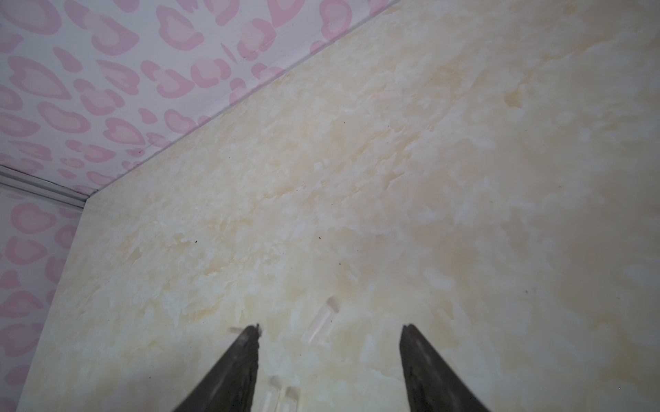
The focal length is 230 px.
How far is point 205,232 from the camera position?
360 millimetres

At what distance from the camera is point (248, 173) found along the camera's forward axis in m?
0.367

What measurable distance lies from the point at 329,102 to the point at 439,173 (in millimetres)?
192

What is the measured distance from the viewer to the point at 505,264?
19.1 cm

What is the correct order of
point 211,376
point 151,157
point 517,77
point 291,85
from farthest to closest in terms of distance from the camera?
1. point 151,157
2. point 291,85
3. point 517,77
4. point 211,376

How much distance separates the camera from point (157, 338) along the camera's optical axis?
0.324 metres

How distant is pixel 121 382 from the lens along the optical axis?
32.3 centimetres

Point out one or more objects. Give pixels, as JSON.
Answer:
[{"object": "clear cap", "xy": [323, 321]}]

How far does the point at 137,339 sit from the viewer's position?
0.341 meters

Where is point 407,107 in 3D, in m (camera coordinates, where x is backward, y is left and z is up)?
(-0.285, -0.099, 0.115)

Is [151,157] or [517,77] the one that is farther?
[151,157]

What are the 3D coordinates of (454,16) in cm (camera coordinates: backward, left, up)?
(-30.5, -16.9, 23.6)

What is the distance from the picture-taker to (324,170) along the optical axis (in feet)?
1.004

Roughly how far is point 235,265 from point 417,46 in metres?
0.372

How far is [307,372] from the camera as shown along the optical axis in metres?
0.226

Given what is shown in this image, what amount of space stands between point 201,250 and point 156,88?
32.1cm

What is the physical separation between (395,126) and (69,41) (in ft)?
1.697

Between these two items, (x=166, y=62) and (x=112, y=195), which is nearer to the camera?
(x=166, y=62)
